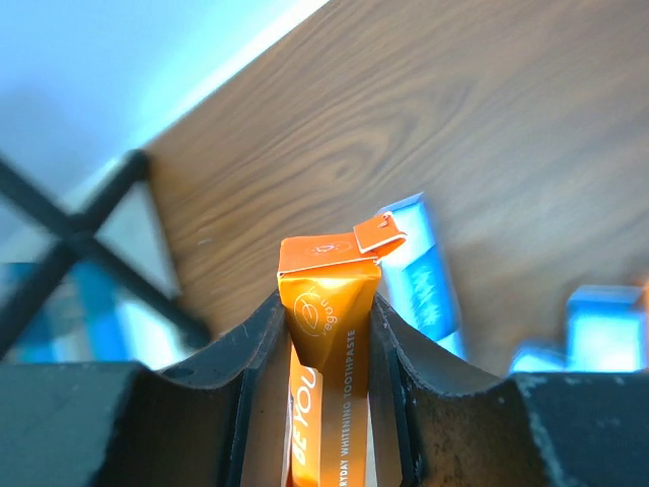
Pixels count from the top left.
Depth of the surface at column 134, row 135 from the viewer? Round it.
49 cm
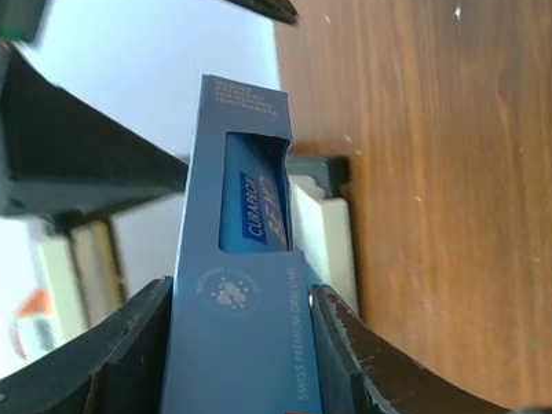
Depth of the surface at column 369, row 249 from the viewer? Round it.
39 cm
